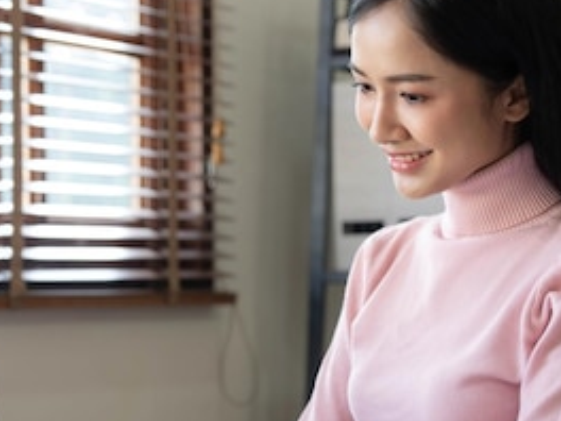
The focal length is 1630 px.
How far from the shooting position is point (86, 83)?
135 inches

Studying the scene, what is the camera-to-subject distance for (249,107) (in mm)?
3905

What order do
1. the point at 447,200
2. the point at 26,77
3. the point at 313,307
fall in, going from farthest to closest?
1. the point at 313,307
2. the point at 26,77
3. the point at 447,200

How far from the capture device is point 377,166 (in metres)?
3.80

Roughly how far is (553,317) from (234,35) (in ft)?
7.77

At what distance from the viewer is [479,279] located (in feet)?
5.61

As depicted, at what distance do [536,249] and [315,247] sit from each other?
2198 millimetres

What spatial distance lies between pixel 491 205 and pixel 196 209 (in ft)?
6.63

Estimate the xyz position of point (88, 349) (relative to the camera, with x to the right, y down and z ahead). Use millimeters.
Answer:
(-401, 290, 3375)

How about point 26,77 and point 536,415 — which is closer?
point 536,415

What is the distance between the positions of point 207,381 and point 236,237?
0.35 metres

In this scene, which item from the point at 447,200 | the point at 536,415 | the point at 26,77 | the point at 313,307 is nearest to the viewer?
the point at 536,415

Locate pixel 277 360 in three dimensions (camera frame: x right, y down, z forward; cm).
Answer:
(-1, 37, 401)

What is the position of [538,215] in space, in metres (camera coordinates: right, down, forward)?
(0.27, 0.01, 1.73)

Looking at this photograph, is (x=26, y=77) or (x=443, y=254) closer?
(x=443, y=254)

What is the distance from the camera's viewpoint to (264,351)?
397 cm

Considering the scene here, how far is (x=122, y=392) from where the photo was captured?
3480mm

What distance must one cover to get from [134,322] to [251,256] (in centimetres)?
48

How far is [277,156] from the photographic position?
13.1 feet

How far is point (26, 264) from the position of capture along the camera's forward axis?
3.24m

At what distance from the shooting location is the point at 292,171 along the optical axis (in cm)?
405

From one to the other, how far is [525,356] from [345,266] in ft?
7.34

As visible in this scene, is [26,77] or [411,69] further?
[26,77]
